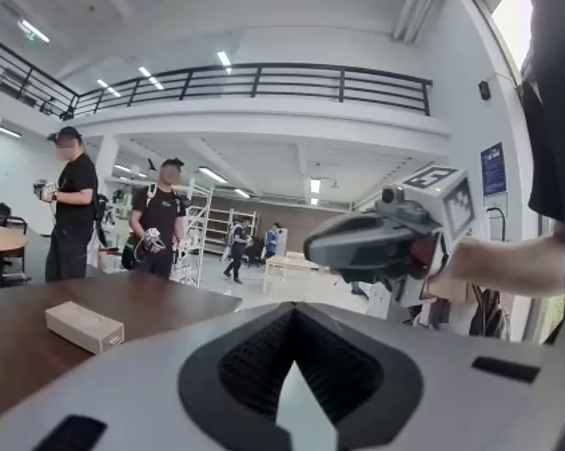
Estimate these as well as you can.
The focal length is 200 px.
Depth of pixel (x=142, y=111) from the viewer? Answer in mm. Approximately 2470 mm.
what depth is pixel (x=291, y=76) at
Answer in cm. About 246.7 cm from the camera.
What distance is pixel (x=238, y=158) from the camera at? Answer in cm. 419.9 cm or so.
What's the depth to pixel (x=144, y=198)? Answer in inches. 67.6 in from the camera.
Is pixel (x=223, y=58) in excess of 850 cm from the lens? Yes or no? No.
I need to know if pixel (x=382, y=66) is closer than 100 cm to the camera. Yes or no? No.
